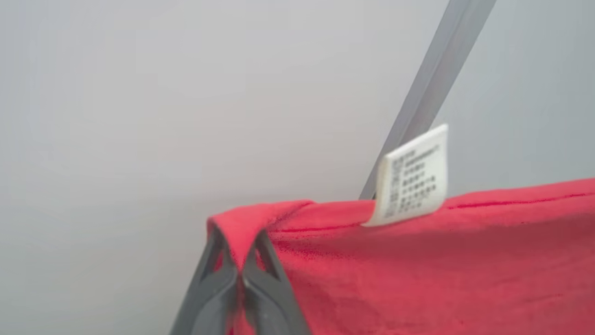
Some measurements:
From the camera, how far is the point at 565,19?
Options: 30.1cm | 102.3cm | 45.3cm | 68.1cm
45.3cm

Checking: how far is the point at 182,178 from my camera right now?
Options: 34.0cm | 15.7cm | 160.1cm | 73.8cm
34.0cm

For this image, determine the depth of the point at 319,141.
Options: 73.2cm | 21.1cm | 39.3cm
39.3cm

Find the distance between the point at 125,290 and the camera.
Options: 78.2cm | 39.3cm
39.3cm

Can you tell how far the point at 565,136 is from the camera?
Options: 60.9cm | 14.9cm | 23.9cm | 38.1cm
60.9cm

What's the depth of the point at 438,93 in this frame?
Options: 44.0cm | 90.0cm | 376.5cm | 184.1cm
44.0cm

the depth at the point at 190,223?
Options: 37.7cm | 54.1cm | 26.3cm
37.7cm

